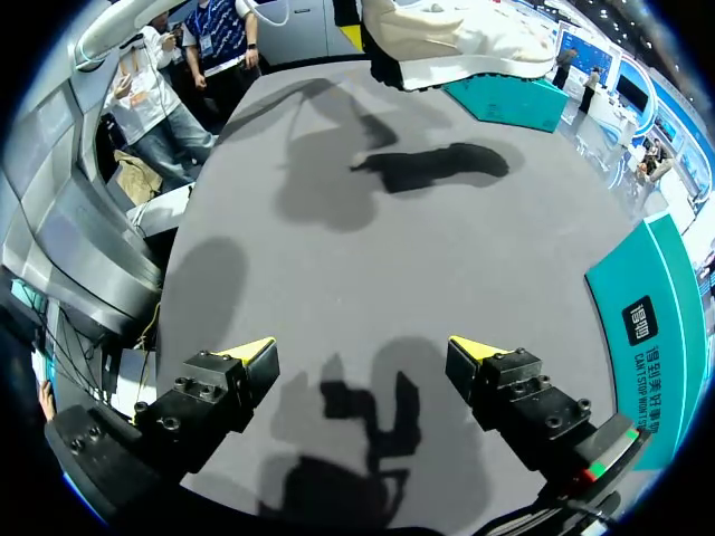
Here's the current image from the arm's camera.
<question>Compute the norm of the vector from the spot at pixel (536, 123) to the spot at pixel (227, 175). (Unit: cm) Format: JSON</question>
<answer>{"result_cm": 74.9}</answer>
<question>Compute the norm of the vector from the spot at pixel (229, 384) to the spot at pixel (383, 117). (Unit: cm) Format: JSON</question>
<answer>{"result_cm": 50.7}</answer>
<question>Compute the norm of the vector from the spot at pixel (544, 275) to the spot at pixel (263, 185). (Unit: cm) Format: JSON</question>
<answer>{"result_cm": 42.8}</answer>
